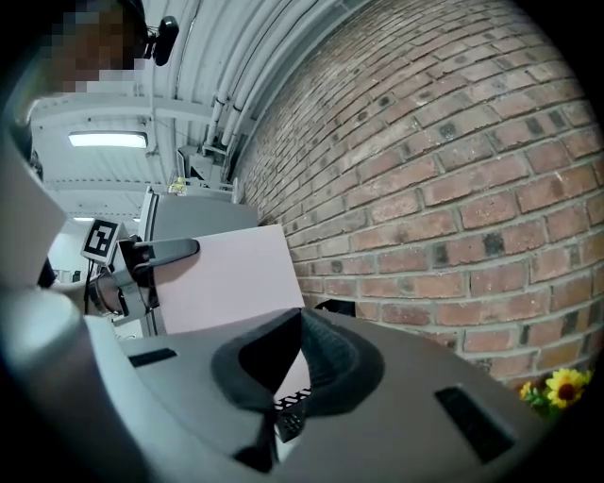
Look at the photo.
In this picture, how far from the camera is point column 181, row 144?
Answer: roughly 1418 millimetres
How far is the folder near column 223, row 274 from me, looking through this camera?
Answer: roughly 199 millimetres
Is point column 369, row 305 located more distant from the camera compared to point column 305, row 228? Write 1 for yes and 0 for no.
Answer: 0
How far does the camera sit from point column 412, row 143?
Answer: roughly 231 millimetres
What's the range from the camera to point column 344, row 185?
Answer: roughly 384 millimetres
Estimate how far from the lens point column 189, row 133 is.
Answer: roughly 1302 millimetres
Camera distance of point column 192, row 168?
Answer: roughly 1514 millimetres
